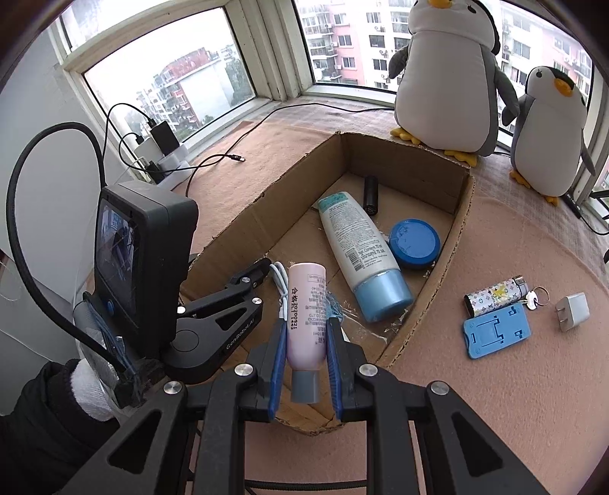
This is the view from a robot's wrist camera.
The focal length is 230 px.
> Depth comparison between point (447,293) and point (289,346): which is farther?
I'd go with point (447,293).
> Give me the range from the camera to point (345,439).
I'd say 0.148 meters.
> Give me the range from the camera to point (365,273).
I'd say 0.184 meters.
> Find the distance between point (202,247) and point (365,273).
Somewhere around 0.210 meters.
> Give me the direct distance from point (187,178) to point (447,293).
I'd say 0.458 meters.
